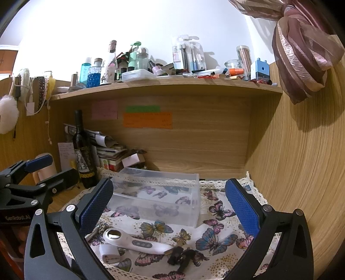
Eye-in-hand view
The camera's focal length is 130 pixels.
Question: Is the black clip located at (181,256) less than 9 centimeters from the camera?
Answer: Nope

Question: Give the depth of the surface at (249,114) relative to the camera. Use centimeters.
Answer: It's 45.5 centimeters away.

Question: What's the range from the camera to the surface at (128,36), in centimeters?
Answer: The depth is 46.6 centimeters.

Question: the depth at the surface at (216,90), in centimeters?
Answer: Roughly 33.1 centimeters from the viewpoint.

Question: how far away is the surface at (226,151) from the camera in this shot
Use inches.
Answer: 20.0 inches.

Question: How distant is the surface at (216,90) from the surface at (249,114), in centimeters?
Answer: 22.9 centimeters or so.

